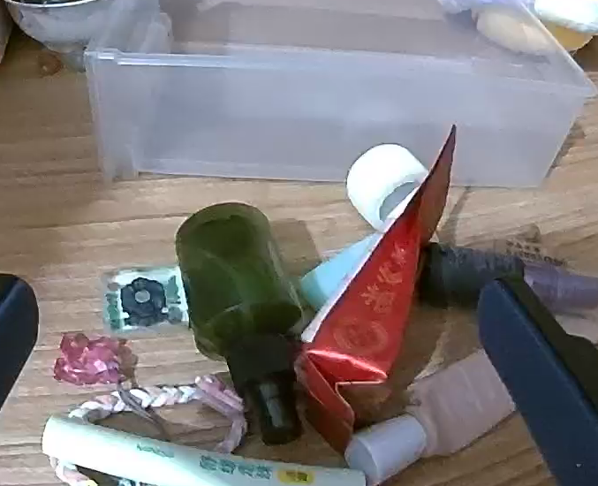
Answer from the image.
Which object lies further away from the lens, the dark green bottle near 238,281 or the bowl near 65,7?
bowl
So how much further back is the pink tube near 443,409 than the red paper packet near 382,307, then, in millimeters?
27
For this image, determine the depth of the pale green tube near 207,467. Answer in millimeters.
164
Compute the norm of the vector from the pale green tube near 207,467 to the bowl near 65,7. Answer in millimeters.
282
